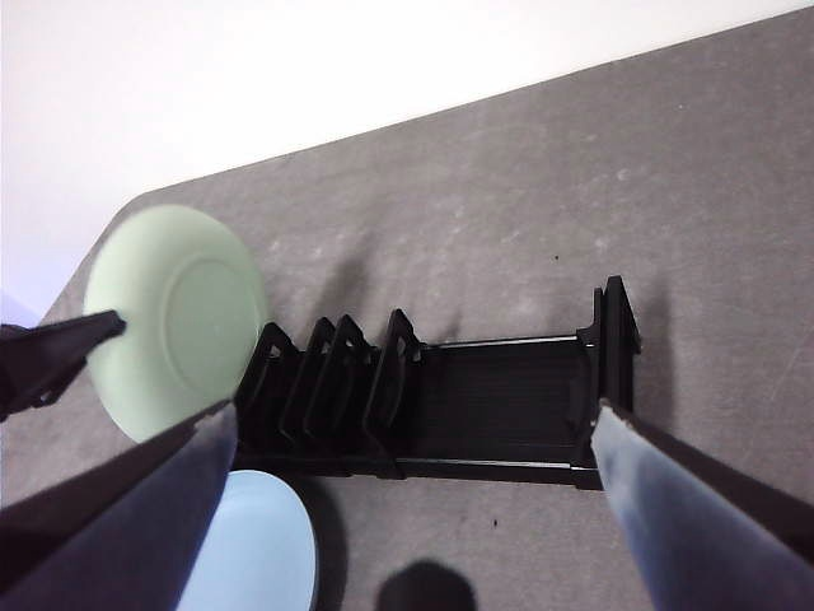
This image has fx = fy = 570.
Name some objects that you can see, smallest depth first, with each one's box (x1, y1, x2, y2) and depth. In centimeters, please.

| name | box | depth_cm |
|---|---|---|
| black dish rack | [234, 276, 640, 489] | 43.8 |
| light blue plate | [178, 471, 317, 611] | 46.5 |

